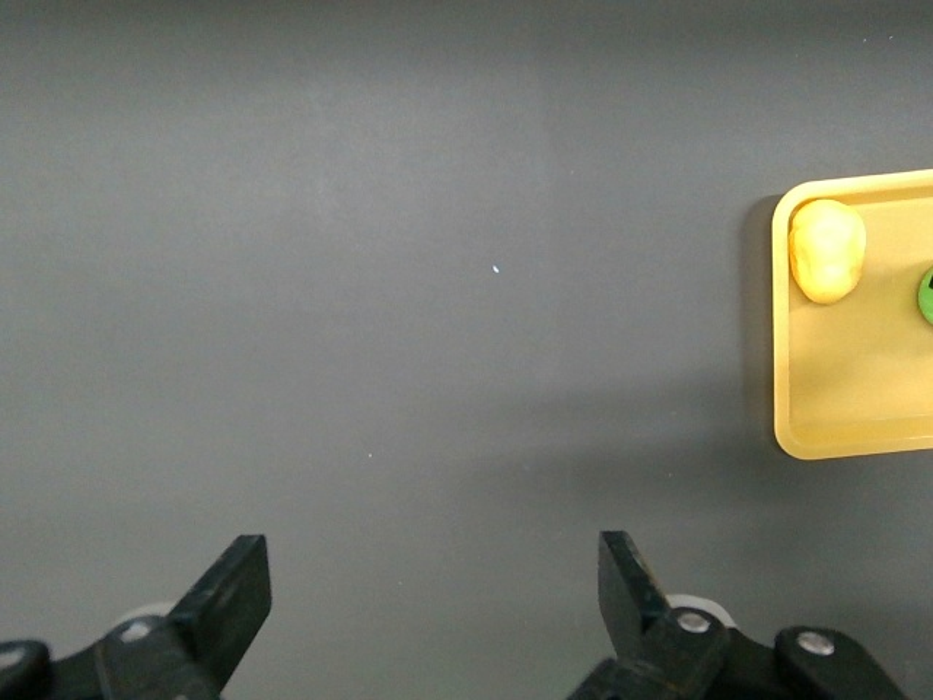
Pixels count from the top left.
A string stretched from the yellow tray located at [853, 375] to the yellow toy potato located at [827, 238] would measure 15.5 centimetres.
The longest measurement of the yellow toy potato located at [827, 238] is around 9.1 centimetres.
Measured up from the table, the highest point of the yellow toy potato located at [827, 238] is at 5.5 centimetres.
